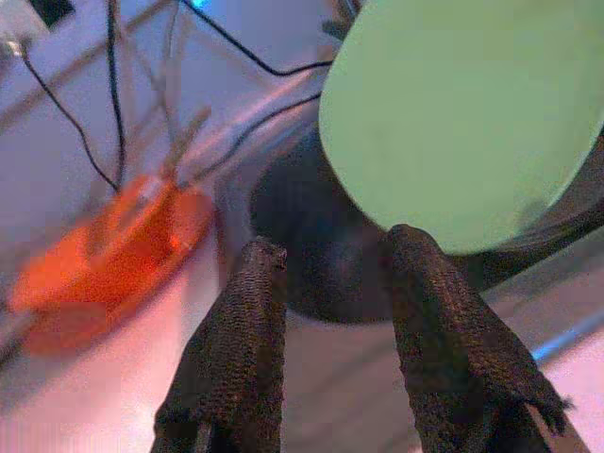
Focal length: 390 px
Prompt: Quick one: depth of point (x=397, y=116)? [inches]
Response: Approximately 10.0 in.

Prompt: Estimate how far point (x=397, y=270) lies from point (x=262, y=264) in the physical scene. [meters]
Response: Approximately 0.031 m.

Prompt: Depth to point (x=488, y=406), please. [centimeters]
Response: Approximately 5.6 cm.

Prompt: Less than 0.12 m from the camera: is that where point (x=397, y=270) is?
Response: Yep.

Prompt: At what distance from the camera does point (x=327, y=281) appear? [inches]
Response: Approximately 17.5 in.

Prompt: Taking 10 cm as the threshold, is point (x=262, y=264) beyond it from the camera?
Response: Nope.

